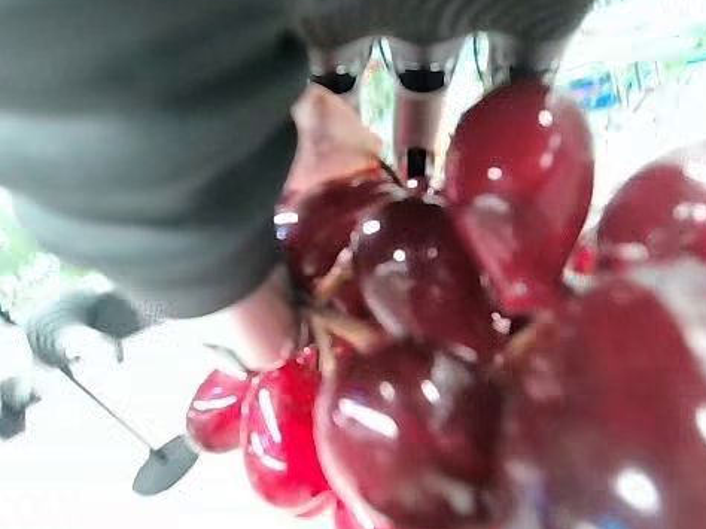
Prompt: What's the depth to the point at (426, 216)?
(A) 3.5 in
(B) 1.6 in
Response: A

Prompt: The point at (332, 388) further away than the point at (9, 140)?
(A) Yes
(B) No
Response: A

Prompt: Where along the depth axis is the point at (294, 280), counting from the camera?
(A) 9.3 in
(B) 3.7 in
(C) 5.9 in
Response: B

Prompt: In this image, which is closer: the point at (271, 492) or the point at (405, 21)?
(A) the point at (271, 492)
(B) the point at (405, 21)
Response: B

